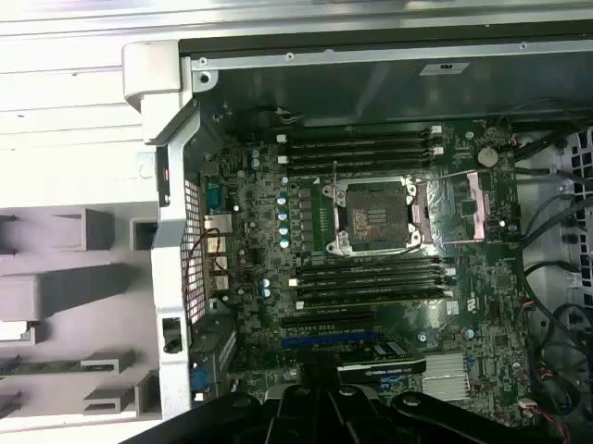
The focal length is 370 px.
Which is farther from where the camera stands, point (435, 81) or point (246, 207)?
point (246, 207)

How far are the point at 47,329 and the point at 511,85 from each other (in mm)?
472

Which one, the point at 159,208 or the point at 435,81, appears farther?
the point at 435,81

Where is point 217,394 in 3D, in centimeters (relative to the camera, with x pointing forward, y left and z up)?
(24.2, 5.3, -11.2)

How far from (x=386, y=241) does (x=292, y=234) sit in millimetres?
92

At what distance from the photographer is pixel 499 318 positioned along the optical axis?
35.8 centimetres

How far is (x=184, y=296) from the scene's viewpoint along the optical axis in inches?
8.08

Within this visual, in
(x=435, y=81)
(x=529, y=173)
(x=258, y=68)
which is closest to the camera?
(x=258, y=68)

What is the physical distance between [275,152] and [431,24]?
22.1cm

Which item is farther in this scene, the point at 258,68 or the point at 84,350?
the point at 84,350

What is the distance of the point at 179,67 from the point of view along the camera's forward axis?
0.682 ft

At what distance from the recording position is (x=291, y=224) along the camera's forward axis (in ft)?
1.168

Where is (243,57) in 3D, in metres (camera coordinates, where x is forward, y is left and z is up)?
(0.210, 0.031, 0.097)

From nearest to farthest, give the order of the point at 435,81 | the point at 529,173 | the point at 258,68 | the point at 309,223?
the point at 258,68, the point at 435,81, the point at 309,223, the point at 529,173

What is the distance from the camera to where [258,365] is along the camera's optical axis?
33.4 cm

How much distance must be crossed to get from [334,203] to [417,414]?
264 mm

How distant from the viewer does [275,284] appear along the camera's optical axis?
35.4cm

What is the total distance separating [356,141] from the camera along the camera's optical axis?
1.181 feet

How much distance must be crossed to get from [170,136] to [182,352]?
0.127m

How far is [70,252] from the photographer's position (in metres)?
0.363

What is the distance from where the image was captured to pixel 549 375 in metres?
0.350

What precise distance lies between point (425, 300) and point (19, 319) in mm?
326

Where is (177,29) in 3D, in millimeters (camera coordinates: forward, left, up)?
(381, 125, 207)
